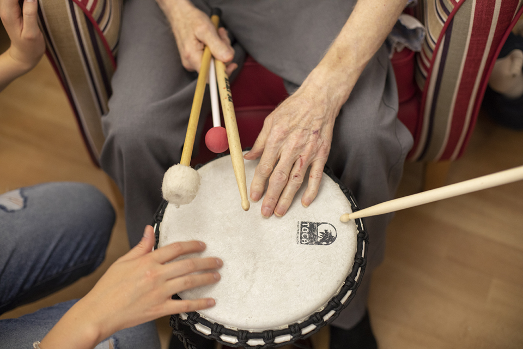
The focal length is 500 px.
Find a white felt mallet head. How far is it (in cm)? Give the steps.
Pixel: (180, 185)
Endpoints: (172, 203), (188, 166)
Apparent span = sqrt((188 - 172)**2 + (203 - 166)**2) = 40 px
Actual span ~ 5.1 cm
Depth = focal length * actual span / apparent span = 500 * 5.1 / 40 = 63.8 cm
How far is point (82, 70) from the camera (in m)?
0.917
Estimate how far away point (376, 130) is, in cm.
78.6
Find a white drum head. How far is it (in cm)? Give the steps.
Pixel: (265, 251)
Endpoints: (163, 216), (346, 275)
Apparent span = sqrt((346 - 163)**2 + (275 - 216)**2) = 192 px
Actual span ~ 25.7 cm
Depth = focal length * actual span / apparent span = 500 * 25.7 / 192 = 66.9 cm
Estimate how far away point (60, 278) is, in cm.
82.2
